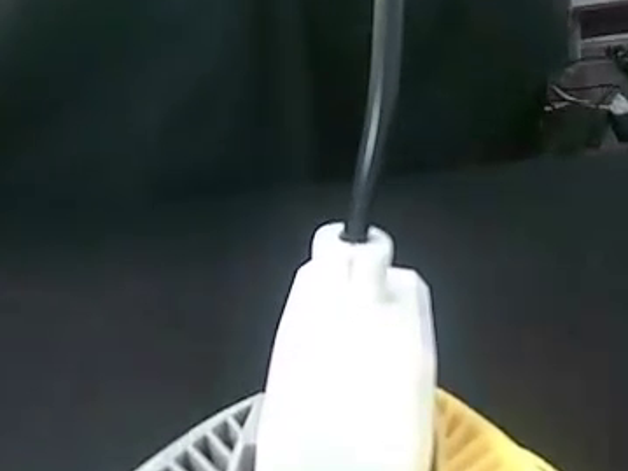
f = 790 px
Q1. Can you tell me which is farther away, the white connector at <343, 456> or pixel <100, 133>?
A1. pixel <100, 133>

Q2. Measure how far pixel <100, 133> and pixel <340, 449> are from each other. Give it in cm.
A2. approx. 37.3 cm

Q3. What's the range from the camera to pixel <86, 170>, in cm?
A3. approx. 45.6 cm

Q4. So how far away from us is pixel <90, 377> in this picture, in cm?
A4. approx. 36.0 cm

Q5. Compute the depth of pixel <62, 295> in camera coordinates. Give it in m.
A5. approx. 0.401 m

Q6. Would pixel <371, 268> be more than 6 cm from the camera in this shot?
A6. yes

